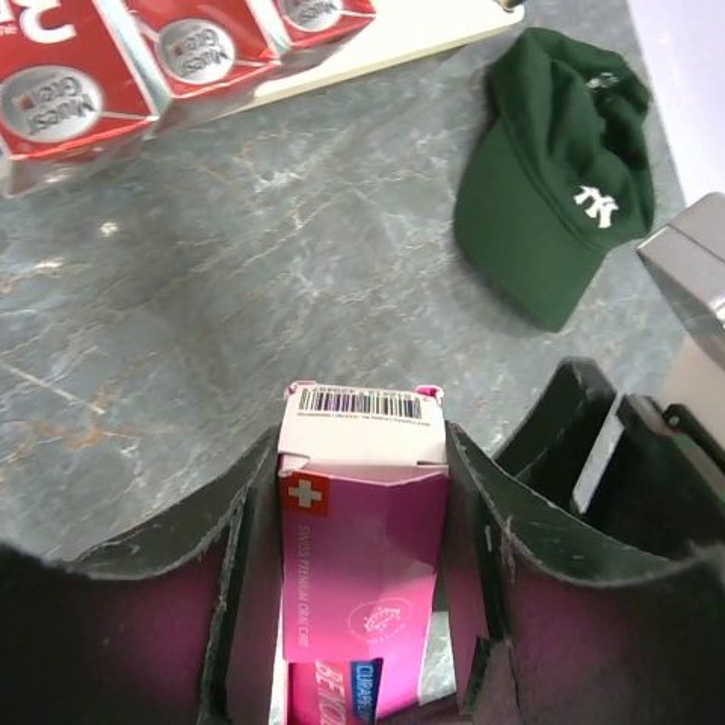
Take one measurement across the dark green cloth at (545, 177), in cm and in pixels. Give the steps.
True span: about 15.0 cm
Opposite edges: (471, 159), (652, 205)
Apparent span = sqrt((652 - 471)^2 + (205 - 159)^2) = 187 px
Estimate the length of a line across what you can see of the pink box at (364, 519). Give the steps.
True span: about 6.8 cm
Opposite edges: (364, 390), (364, 660)
Apparent span = 660 - 390 = 270 px
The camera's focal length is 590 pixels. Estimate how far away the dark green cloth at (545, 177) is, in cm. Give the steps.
Depth = focal length * true span / apparent span = 590 * 15.0 / 187 = 47.3 cm
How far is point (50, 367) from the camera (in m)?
0.29
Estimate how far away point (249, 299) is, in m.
0.35
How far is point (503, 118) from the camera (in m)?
0.45
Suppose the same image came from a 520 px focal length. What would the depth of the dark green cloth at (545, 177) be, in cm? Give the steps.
Depth = focal length * true span / apparent span = 520 * 15.0 / 187 = 41.7 cm
